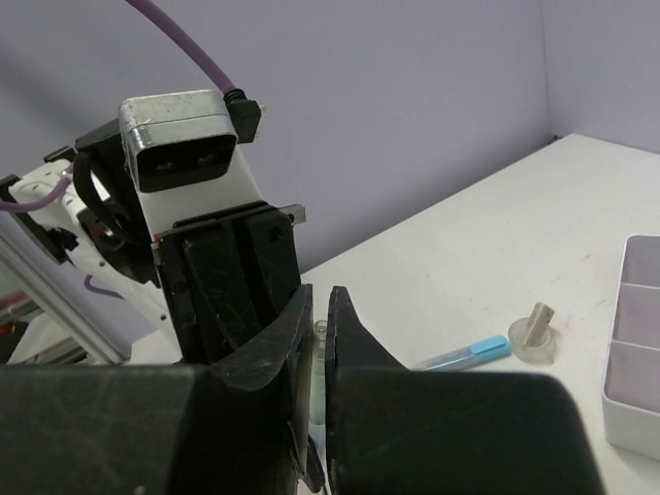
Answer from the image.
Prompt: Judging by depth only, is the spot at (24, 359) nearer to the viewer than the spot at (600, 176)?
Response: no

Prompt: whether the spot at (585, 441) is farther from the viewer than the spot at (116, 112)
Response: no

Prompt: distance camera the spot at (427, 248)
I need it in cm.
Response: 70.3 centimetres

